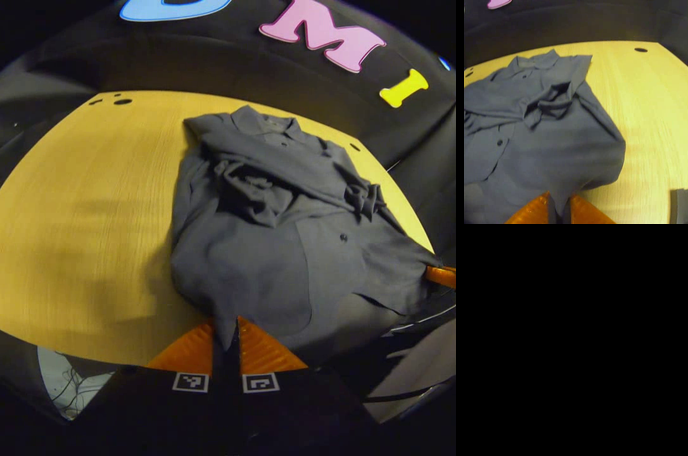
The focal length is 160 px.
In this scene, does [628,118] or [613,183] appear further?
[628,118]

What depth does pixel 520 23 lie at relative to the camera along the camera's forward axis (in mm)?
532

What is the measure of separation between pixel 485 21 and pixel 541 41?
29.5 cm

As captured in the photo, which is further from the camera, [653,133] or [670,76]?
[670,76]

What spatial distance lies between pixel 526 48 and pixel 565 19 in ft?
0.841

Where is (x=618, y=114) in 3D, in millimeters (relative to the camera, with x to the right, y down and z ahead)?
(83, 4, 290)

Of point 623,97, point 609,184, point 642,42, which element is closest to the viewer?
point 609,184

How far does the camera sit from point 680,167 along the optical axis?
0.608ft

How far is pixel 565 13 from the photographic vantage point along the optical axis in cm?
50.8

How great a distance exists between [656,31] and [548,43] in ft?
1.721

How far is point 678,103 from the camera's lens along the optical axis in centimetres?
29.8

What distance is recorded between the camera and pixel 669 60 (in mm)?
464

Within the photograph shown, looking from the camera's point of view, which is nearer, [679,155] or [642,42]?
[679,155]

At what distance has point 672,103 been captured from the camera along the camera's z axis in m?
0.299

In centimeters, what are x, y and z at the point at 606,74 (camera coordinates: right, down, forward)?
(8.7, -11.9, 41.3)

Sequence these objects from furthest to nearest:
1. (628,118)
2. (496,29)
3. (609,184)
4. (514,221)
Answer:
1. (496,29)
2. (628,118)
3. (609,184)
4. (514,221)

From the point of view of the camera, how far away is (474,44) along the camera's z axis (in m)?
0.588

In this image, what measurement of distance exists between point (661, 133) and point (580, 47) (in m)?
0.534

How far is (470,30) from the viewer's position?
0.500 m

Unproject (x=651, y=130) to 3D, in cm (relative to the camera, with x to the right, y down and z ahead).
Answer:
(13.9, 3.4, 25.6)

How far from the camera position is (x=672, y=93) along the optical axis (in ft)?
1.071

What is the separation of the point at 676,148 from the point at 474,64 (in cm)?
100.1

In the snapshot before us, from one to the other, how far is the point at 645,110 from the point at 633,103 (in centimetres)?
3.4
